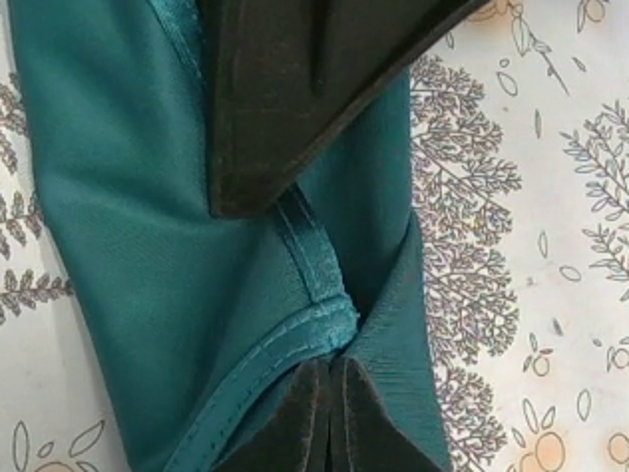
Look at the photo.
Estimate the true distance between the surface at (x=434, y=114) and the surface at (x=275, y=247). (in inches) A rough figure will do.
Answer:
approx. 3 inches
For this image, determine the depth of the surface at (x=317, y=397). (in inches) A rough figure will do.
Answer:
approx. 5 inches
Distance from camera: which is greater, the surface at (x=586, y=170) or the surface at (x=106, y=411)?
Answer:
the surface at (x=586, y=170)
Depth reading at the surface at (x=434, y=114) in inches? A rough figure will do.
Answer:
approx. 9 inches
